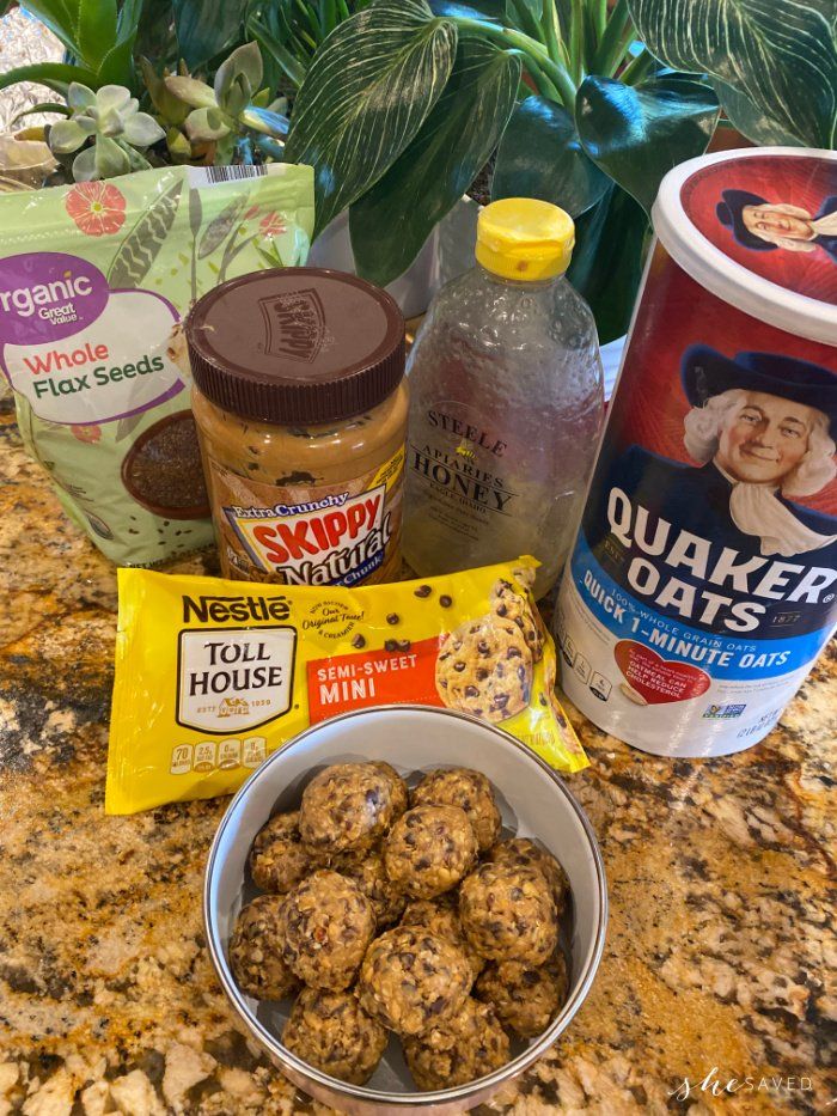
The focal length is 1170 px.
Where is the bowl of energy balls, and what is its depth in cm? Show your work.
Position in the image: (405, 909)
Opposite edges: (402, 1107), (405, 705)
Size in the image = √((405 - 402)² + (1107 - 705)²) = 402 px
Real size ≈ 14.9 cm
Depth = focal length × real size / size in the image = 1170 × 14.9 / 402 = 43.4 cm
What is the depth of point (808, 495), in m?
0.413
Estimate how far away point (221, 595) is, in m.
0.512
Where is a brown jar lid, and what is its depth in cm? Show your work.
Position in the image: (295, 345)
Opposite edges: (188, 345), (403, 345)
Size in the image = 403 - 188 = 215 px
Real size ≈ 8.7 cm
Depth = focal length × real size / size in the image = 1170 × 8.7 / 215 = 47.3 cm
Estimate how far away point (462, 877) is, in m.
0.441
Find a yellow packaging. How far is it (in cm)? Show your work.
Position in the image: (313, 670)
Opposite edges: (116, 695), (554, 645)
Size in the image = √((554 - 116)² + (695 - 645)²) = 441 px
Real size ≈ 19.4 cm
Depth = focal length × real size / size in the image = 1170 × 19.4 / 441 = 51.5 cm
